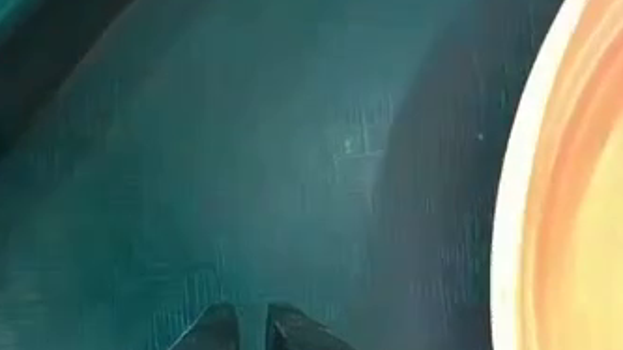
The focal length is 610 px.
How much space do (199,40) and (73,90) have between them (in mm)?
33

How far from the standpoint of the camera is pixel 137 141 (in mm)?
144

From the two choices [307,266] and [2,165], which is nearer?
[2,165]

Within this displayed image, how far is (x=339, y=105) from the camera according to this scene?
0.160 m

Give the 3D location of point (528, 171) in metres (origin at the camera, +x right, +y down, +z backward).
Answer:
(0.042, 0.000, -0.130)

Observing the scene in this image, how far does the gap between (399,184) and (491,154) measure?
2.7 cm

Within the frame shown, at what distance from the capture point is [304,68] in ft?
0.518

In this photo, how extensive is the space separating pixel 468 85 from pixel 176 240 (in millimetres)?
87

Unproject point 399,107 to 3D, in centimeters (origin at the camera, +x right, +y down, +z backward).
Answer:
(2.2, -1.7, -16.5)

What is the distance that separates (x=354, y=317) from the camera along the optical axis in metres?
0.156

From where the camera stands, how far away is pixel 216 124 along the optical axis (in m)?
0.150

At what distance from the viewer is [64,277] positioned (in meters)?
0.136

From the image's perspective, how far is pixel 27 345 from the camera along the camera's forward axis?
132 millimetres

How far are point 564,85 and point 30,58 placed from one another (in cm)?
11.7

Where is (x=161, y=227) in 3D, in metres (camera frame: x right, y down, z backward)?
(-0.036, 0.013, -0.143)

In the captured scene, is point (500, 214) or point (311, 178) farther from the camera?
point (311, 178)

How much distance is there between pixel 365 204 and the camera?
16.0cm

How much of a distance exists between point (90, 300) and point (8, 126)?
4.5 centimetres

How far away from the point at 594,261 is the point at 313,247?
0.071 meters

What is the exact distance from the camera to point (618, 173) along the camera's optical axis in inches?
6.69

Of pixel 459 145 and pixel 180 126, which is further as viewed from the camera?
pixel 459 145
